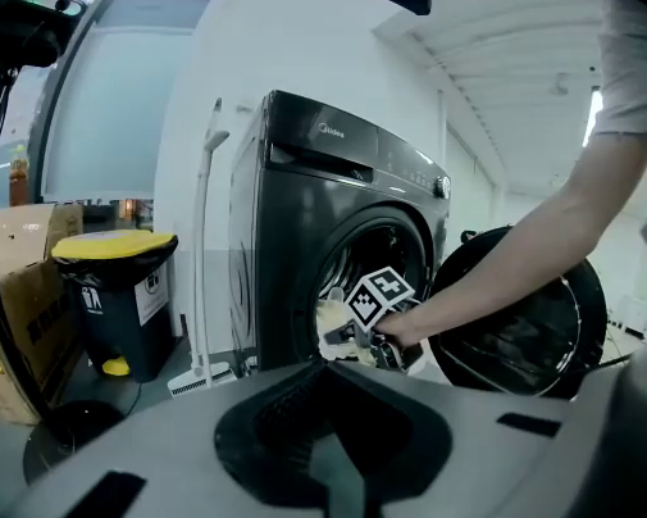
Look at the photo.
Is point (180, 109) located more distant from the camera compared to point (340, 210)? Write 1 for yes and 0 for no.
1
Point (235, 280) further away than point (373, 99)? Write 1 for yes and 0 for no.
0
Which one is farther, camera-wise: point (449, 399) or point (270, 367)?
Point (270, 367)
Point (449, 399) to point (423, 248), how far? A rough figure will do.
53 centimeters
Point (423, 248) closer than 30 centimeters to the lens? Write 1 for yes and 0 for no.
0
Measure point (180, 109) to point (270, 367), straight line. A rough figure will do.
110 centimeters
